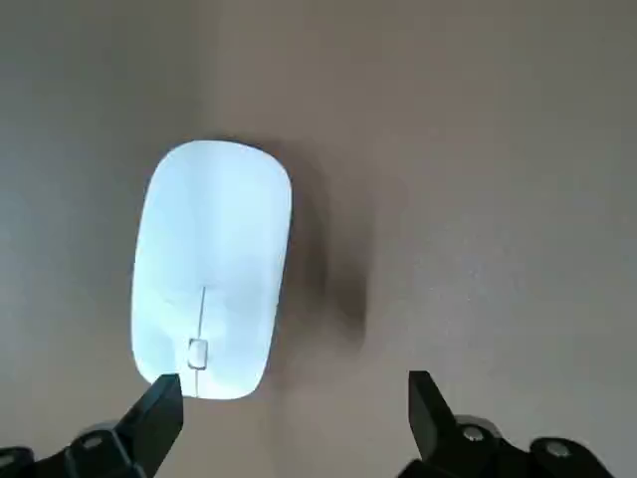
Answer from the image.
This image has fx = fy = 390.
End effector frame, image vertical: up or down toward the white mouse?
up
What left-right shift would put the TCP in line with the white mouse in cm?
3.4 left
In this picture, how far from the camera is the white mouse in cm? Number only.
15.1
